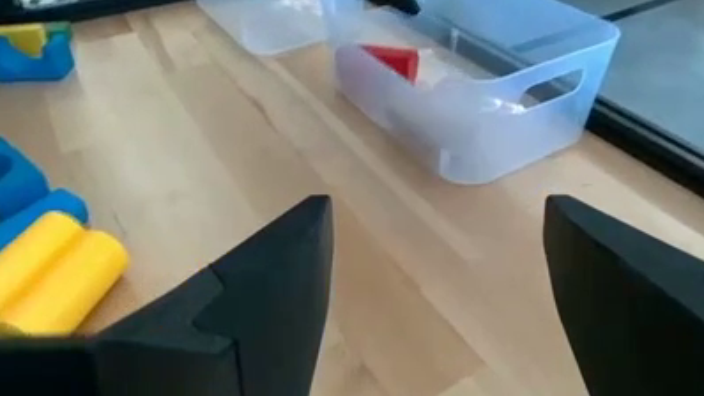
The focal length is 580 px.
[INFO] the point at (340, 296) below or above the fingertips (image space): below
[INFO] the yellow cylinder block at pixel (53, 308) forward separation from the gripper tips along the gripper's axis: 5 in
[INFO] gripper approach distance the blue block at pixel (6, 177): 8 in
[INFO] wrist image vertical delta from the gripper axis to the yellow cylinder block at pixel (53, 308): down: 4 in
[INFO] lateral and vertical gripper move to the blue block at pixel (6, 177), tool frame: left: 9 in and down: 3 in
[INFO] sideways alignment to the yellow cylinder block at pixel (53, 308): left: 6 in
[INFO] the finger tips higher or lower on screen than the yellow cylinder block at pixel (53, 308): higher
